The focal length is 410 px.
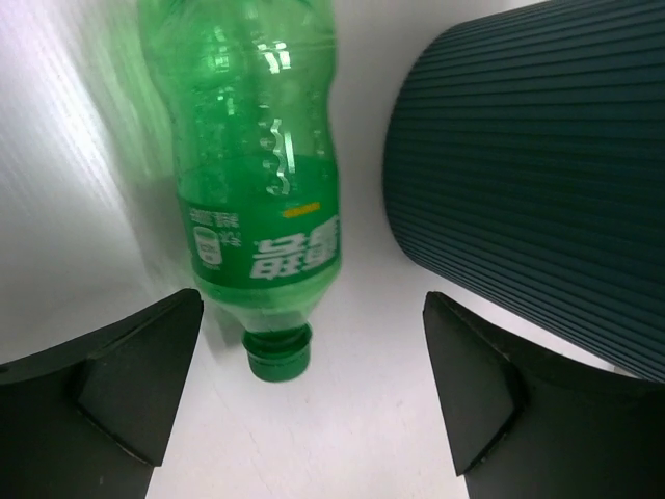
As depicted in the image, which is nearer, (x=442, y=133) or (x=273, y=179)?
(x=273, y=179)

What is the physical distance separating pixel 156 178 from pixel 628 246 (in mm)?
171

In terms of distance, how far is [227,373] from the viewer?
20.8cm

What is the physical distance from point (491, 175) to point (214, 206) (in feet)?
0.387

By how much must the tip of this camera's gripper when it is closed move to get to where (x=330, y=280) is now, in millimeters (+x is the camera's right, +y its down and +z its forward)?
(8, -6, 14)

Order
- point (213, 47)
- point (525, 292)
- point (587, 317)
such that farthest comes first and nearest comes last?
point (525, 292), point (587, 317), point (213, 47)

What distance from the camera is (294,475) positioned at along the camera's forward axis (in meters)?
0.263

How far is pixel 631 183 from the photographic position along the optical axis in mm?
131

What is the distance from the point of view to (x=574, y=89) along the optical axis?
150mm

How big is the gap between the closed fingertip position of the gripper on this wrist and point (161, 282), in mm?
68

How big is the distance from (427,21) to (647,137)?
0.139 meters

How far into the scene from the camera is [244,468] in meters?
0.234

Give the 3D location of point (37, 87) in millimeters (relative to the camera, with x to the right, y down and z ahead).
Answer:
(-93, -54, 130)

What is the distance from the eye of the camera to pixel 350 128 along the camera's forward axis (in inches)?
8.30

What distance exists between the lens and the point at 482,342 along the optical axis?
0.094 m

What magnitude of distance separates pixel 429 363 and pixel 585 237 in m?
0.203

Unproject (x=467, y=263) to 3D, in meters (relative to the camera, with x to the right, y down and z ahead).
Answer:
(0.072, 0.005, 0.207)

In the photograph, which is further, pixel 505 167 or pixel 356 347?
pixel 356 347

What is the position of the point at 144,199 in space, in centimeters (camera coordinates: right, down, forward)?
(-7.0, -2.1, 15.9)

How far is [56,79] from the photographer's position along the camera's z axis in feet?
0.435

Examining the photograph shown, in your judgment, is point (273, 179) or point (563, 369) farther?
point (273, 179)

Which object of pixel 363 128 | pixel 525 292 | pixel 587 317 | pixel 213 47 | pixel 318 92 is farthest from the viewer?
pixel 363 128

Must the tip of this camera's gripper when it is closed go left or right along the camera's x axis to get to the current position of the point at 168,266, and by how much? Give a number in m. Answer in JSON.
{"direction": "left", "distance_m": 0.061}

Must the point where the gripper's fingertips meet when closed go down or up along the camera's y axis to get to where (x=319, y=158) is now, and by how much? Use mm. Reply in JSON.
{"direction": "up", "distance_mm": 49}

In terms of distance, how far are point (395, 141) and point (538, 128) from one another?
79 millimetres

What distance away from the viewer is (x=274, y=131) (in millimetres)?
128
